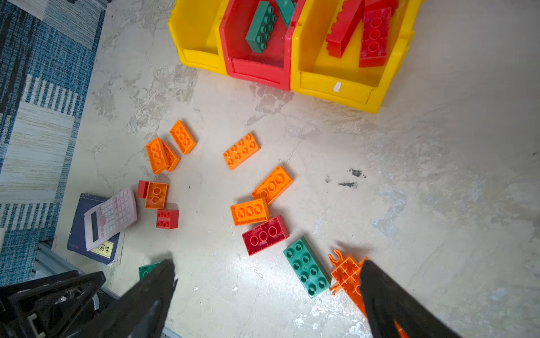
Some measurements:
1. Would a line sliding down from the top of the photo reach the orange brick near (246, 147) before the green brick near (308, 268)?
Yes.
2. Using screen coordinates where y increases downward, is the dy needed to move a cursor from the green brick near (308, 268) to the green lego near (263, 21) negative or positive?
Negative.
